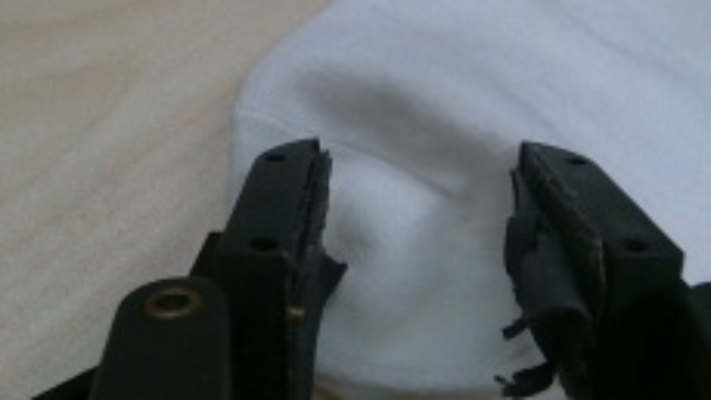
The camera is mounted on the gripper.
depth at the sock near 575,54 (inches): 5
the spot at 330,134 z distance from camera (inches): 4
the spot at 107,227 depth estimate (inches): 4
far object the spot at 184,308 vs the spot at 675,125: spot at 675,125
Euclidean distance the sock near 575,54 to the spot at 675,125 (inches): 1
